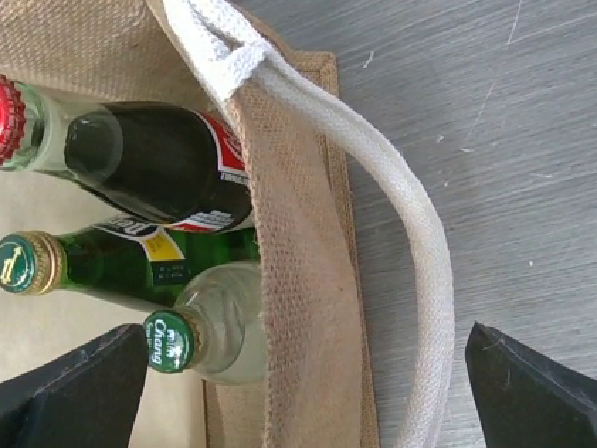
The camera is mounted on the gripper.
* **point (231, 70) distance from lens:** 13.4 centimetres
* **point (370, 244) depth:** 37.0 centimetres
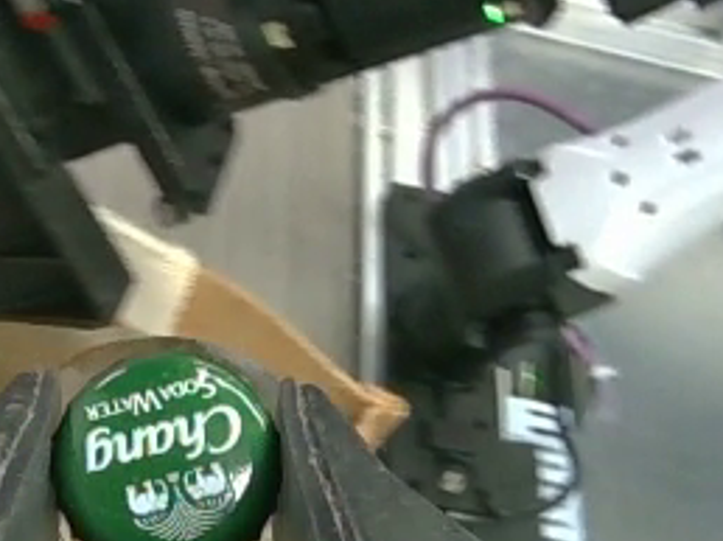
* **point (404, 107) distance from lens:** 73.2 centimetres
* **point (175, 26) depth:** 29.5 centimetres
